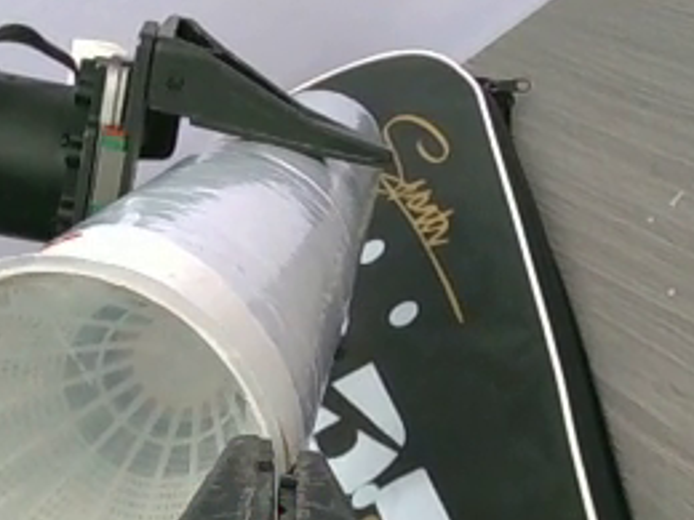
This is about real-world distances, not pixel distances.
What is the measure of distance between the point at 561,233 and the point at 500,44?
0.738ft

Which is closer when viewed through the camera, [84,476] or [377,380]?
[84,476]

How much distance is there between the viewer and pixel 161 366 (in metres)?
0.191

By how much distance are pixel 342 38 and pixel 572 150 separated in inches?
9.59

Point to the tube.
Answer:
(265, 230)

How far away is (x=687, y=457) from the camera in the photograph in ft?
1.337

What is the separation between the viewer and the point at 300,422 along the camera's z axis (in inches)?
6.32

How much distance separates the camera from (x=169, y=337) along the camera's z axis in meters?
0.187

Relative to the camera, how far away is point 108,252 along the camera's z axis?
0.538 ft

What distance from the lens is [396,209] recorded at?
23.32 inches

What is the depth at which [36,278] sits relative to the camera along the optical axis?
0.536ft

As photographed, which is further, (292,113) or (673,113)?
(673,113)

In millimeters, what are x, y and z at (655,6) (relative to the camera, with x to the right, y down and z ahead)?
(192, -157, 677)

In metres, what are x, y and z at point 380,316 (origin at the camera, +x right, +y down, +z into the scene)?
(0.017, 0.029, 0.536)

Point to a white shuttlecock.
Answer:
(65, 446)

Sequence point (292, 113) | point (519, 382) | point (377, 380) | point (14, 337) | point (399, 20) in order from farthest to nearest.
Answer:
point (399, 20)
point (377, 380)
point (519, 382)
point (292, 113)
point (14, 337)

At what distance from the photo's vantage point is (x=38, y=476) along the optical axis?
0.588 feet

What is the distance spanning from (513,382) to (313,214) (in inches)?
8.26

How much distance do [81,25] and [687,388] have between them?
1.492 feet
